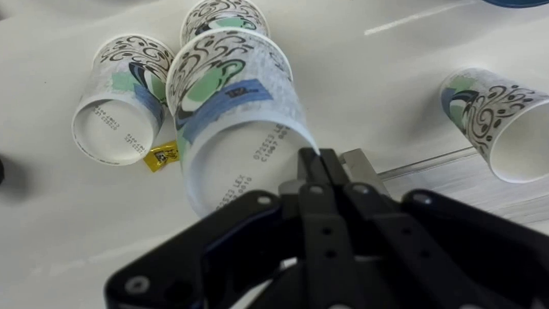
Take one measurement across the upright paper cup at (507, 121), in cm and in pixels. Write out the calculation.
Actual size ≈ 8.4 cm
Opposite edges: (491, 170), (521, 84)
Apparent size = √((521 − 491)² + (170 − 84)²) = 91 px
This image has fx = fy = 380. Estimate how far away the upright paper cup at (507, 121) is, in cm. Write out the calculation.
Distance = focal length × actual size / apparent size = 380 × 8.4 / 91 = 35.1 cm
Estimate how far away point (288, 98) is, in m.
0.192
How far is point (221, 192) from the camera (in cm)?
17.8
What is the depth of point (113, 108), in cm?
28.2
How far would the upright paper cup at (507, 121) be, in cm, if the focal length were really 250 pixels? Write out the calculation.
Distance = focal length × actual size / apparent size = 250 × 8.4 / 91 = 23.1 cm
